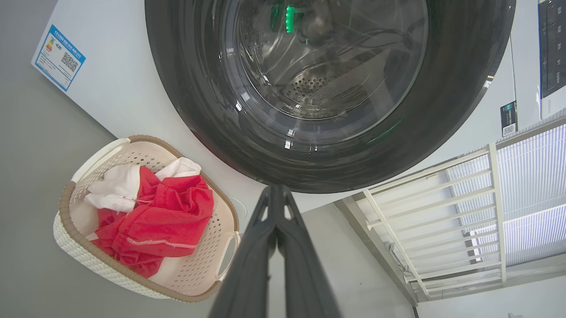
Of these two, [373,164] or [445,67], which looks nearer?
[445,67]

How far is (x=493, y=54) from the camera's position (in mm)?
267

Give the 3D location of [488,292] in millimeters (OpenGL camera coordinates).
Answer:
(1992, -1196, -1995)

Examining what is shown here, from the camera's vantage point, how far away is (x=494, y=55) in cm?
26.8

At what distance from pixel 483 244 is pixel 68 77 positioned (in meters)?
2.785

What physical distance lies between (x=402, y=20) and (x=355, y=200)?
173.7 centimetres

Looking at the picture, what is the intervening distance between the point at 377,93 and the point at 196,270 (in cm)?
51.0

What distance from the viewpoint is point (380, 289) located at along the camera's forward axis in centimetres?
178.1

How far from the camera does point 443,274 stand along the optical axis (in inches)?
86.80

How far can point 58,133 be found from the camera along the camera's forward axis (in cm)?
41.7

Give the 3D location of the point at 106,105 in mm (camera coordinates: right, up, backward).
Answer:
(-374, 137, -434)

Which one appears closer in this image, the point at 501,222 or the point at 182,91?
the point at 182,91

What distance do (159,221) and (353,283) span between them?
1384 millimetres

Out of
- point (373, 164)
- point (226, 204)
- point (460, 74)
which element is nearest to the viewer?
point (460, 74)

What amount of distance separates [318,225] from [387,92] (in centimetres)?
106.2

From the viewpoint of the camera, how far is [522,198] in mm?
1525

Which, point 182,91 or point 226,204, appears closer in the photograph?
point 182,91

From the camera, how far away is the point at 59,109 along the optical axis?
43.3 centimetres

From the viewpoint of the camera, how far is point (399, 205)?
1.836 metres

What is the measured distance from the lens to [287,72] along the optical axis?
0.396 m

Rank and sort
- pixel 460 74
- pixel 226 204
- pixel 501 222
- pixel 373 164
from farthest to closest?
pixel 501 222
pixel 226 204
pixel 373 164
pixel 460 74

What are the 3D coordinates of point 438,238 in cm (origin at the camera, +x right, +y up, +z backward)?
(142.0, -62.9, -194.4)

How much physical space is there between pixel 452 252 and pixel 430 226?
43.1cm
